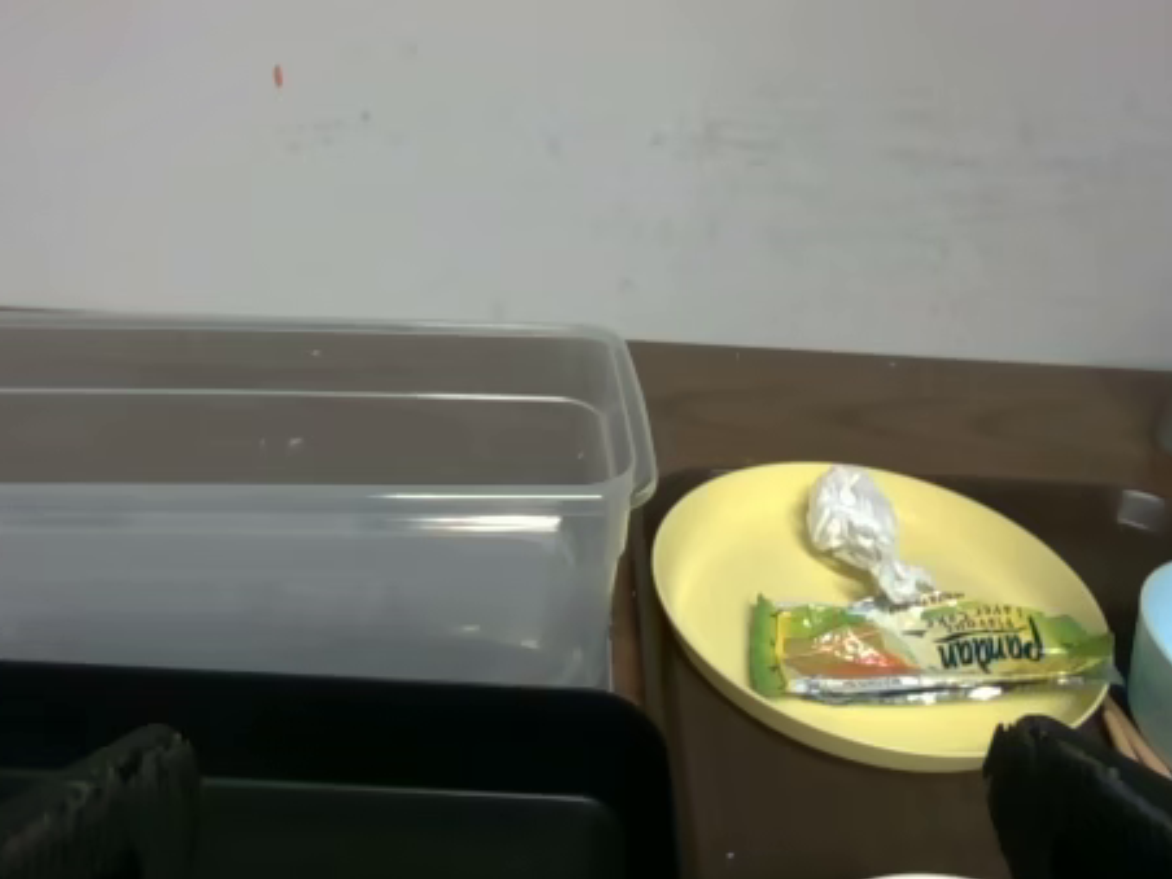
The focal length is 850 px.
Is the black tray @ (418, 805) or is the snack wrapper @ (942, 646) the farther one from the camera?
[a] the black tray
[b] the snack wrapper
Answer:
[b] the snack wrapper
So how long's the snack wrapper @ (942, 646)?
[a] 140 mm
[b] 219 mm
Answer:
[a] 140 mm
